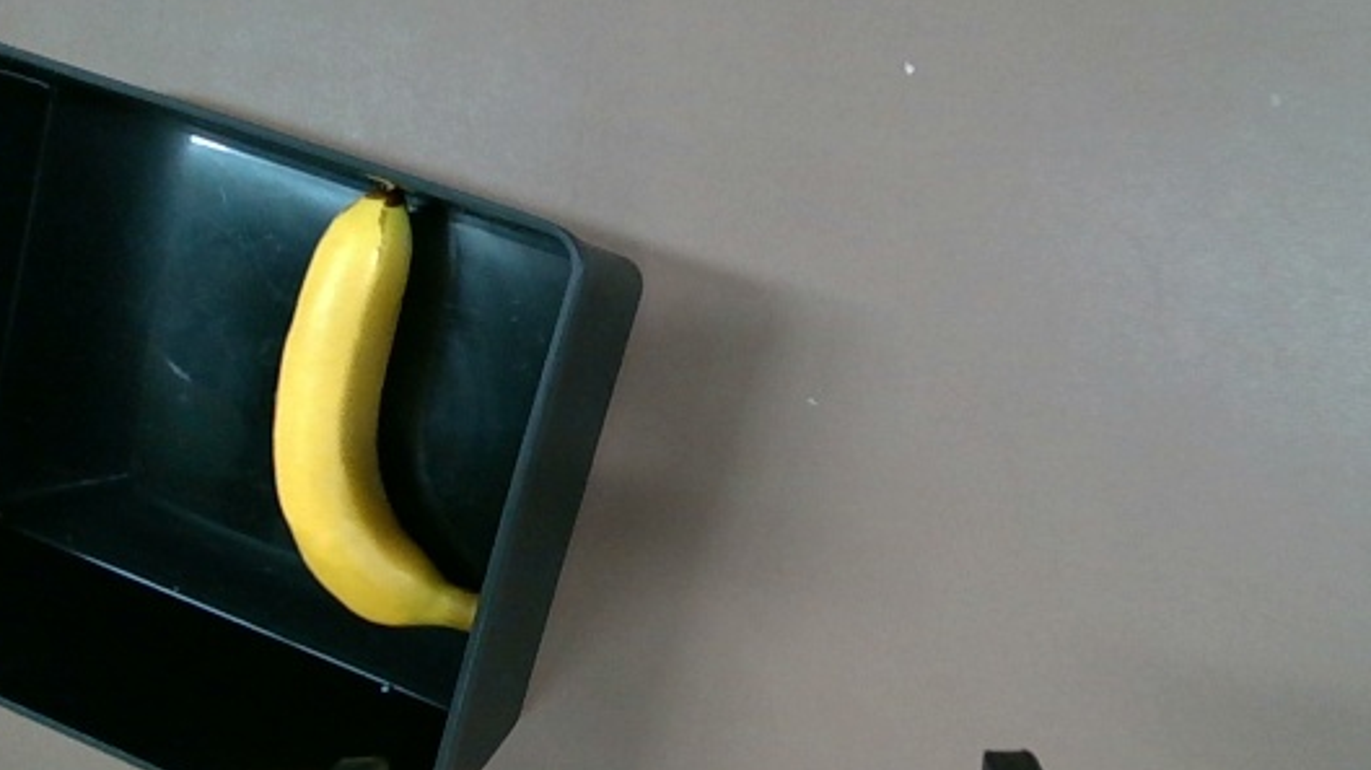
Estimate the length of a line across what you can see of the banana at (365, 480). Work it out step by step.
True size: about 16.5 cm
Edges: (321, 234), (392, 627)
Size in pixels = sqrt((392 - 321)^2 + (627 - 234)^2) = 399 px
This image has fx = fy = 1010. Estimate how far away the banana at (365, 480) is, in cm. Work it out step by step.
Distance from the camera = focal length * true size / size in pixels = 1010 * 16.5 / 399 = 41.8 cm
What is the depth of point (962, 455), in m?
0.402
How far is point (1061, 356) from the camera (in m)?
0.390
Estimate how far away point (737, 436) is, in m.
0.420
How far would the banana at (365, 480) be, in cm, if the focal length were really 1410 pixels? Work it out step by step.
Distance from the camera = focal length * true size / size in pixels = 1410 * 16.5 / 399 = 58.3 cm
